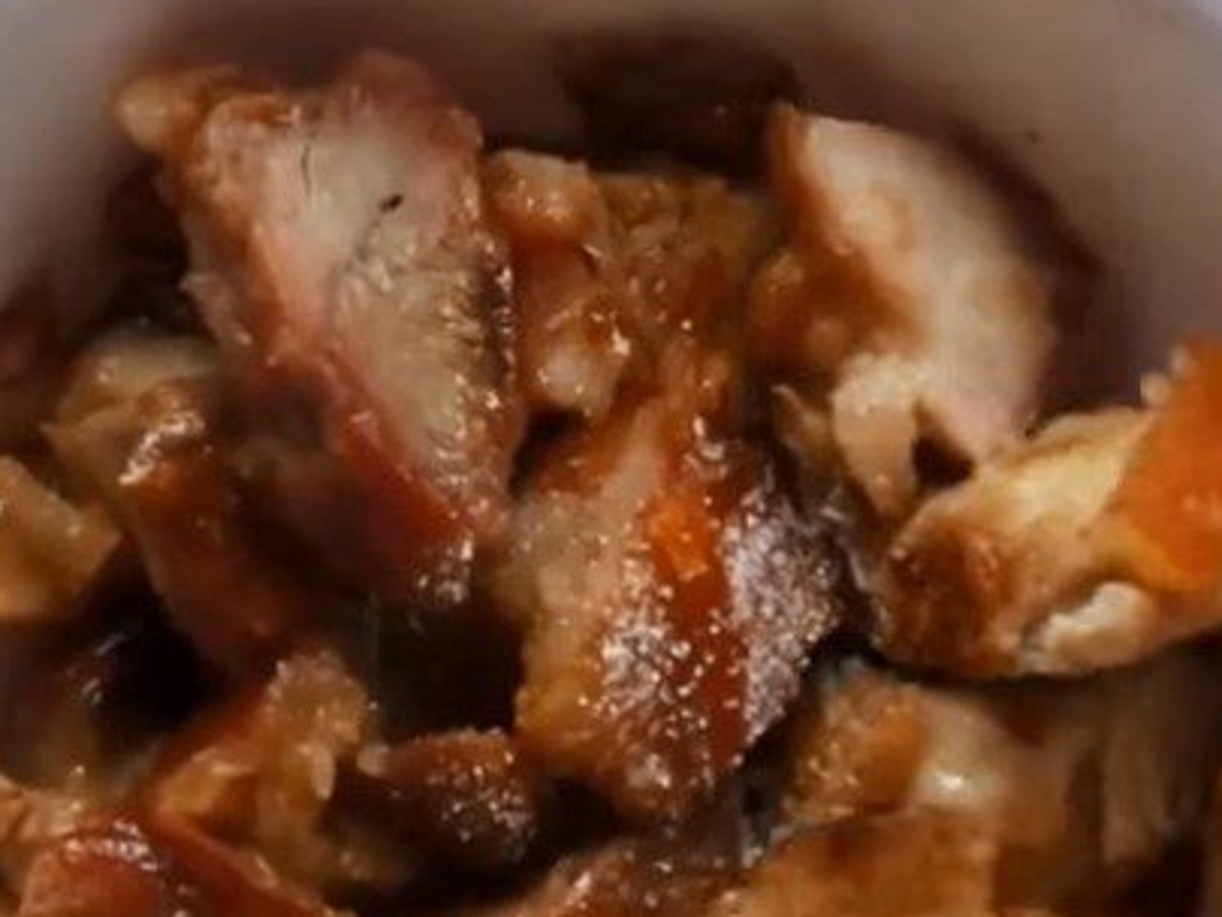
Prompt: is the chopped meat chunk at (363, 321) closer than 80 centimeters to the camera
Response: Yes.

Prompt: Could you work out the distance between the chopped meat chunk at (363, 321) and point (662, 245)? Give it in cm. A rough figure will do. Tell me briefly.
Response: That's roughly 3 centimeters.

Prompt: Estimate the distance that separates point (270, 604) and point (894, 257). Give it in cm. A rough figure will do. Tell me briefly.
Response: It's about 6 centimeters.

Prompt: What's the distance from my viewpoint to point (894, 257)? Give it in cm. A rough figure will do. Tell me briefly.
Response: 34 centimeters, roughly.

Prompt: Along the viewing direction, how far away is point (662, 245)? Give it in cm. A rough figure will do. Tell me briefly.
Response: That's 35 centimeters.

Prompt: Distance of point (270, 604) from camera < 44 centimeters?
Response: Yes.

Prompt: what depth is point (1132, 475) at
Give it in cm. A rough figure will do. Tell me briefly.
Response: The camera is 33 centimeters from point (1132, 475).

